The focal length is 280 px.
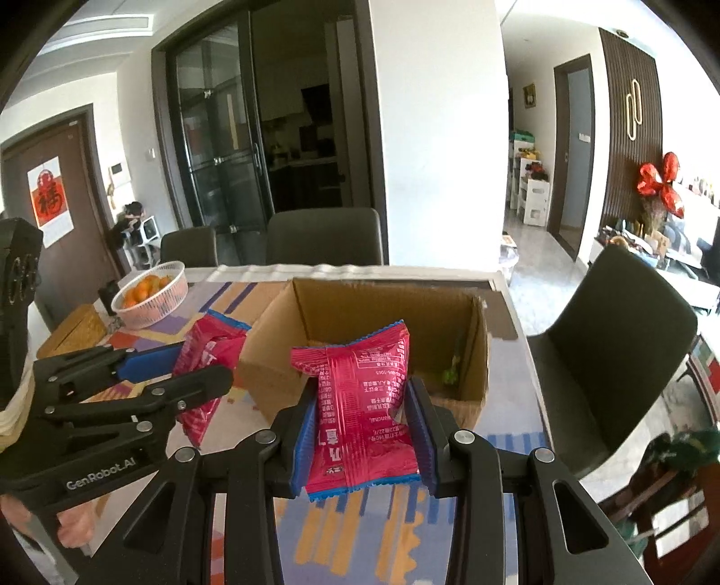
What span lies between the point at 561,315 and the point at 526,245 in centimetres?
220.1

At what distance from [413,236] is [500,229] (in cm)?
45.1

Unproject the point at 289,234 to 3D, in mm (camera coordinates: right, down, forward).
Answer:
(-225, -227, 795)

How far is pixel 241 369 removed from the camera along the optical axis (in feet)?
0.779

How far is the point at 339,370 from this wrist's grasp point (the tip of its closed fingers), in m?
0.027

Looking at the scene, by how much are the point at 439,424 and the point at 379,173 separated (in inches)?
51.64

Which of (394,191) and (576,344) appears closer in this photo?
(576,344)

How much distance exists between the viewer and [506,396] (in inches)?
13.19

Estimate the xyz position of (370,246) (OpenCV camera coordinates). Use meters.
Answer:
(0.017, -0.173, 0.751)

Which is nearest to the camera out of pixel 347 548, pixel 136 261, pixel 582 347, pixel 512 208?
pixel 347 548

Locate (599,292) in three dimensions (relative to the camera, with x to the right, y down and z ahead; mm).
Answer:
(575, -43, 497)

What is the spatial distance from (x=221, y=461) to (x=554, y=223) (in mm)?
3672

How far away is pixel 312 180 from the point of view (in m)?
3.133

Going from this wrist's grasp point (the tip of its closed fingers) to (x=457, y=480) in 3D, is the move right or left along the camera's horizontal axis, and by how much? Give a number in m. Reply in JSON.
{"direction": "right", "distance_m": 0.023}

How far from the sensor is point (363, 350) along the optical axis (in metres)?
0.117

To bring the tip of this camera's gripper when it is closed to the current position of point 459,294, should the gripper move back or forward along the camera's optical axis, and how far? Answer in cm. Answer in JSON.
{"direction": "forward", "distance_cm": 15.5}

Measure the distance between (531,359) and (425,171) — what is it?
1051 millimetres

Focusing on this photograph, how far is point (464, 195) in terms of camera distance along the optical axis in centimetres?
117.3

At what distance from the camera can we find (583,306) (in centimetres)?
54.6

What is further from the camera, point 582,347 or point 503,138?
point 503,138

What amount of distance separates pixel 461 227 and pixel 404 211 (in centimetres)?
29.2

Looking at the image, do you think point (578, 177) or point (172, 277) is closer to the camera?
point (172, 277)

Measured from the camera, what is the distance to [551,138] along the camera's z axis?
2.222 m

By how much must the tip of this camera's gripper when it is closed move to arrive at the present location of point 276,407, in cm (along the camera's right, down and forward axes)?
(-9.1, 6.4, 13.5)

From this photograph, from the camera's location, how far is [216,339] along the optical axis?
13.9 centimetres

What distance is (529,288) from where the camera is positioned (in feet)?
5.944

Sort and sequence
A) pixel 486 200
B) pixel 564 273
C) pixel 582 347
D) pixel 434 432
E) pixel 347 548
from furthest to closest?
pixel 564 273 > pixel 486 200 > pixel 582 347 > pixel 347 548 > pixel 434 432
